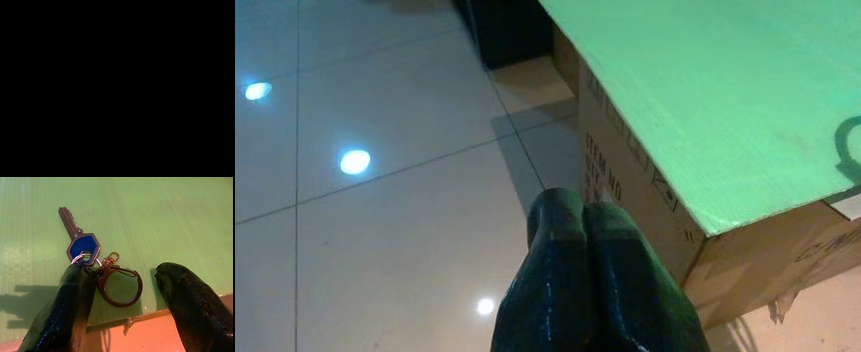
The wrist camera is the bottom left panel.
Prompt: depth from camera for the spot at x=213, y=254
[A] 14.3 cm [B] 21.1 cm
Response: A

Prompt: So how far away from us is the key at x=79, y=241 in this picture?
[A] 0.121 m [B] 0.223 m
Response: A

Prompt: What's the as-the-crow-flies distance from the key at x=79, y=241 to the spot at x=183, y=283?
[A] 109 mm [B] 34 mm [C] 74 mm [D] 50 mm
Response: C

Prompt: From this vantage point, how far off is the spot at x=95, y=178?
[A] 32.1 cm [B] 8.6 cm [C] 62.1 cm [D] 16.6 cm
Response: D

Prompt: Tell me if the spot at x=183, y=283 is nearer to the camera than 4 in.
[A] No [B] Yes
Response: B

